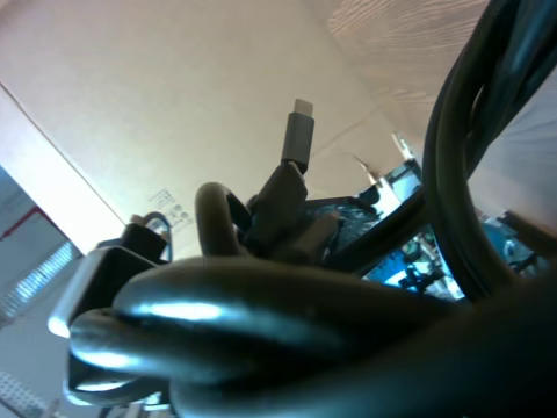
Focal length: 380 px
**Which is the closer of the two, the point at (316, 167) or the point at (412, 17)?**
The point at (412, 17) is nearer.

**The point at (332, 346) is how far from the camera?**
I'd say 6.1 centimetres.

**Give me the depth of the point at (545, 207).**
About 39.3 centimetres.

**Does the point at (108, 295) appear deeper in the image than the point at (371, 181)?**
no

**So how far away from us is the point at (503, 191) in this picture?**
47.6 centimetres.

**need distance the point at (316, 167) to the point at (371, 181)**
Close to 14.2 centimetres.

